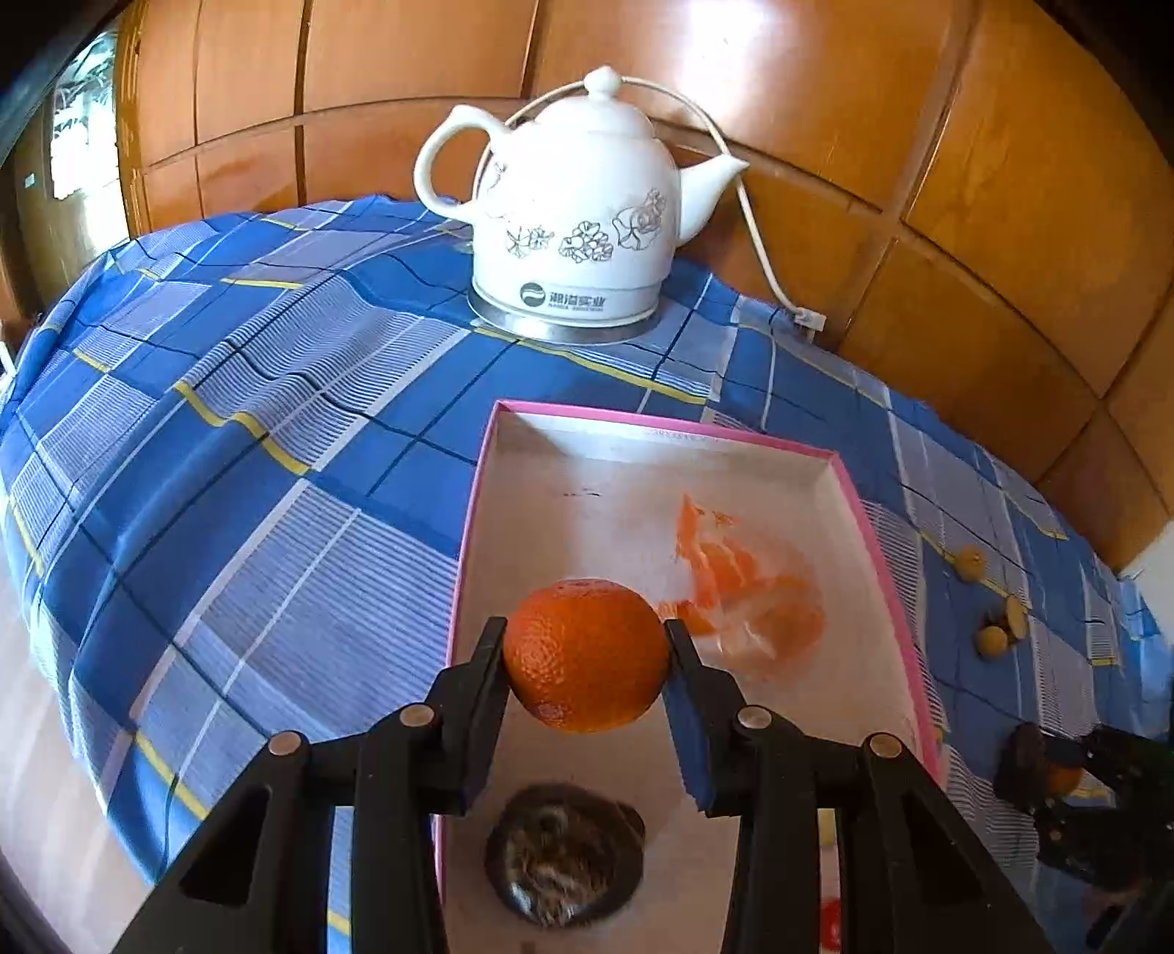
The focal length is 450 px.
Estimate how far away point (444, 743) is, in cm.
7.0
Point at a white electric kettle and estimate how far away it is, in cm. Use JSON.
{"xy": [587, 213], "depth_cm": 22.7}
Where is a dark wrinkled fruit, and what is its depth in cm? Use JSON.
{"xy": [565, 855], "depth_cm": 9.8}
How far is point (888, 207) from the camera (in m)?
0.28
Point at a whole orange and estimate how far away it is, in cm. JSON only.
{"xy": [582, 652], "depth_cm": 9.4}
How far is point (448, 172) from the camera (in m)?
0.41
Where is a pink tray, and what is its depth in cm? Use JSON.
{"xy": [844, 563], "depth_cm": 20.4}
